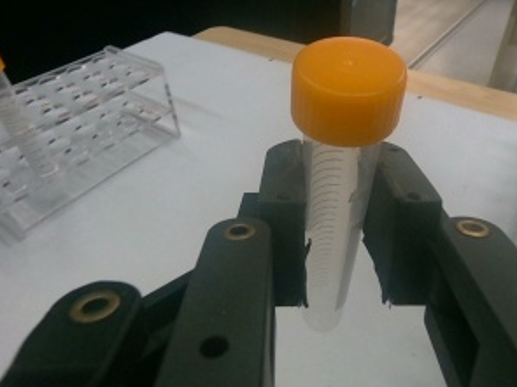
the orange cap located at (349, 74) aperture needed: 0.017 m
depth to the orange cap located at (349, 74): 0.058 m
